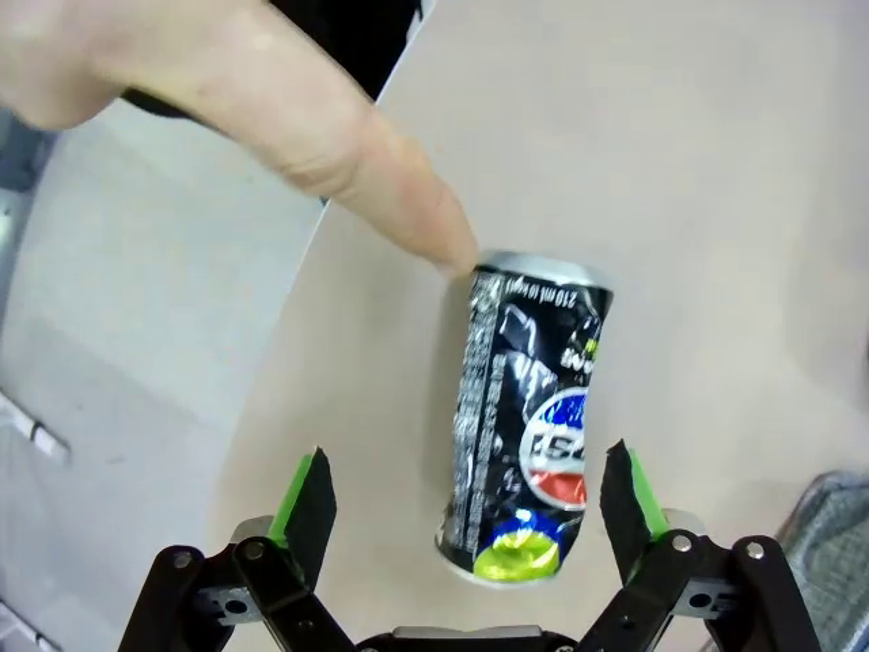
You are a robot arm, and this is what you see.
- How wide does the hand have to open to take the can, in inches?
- 1.7 in.
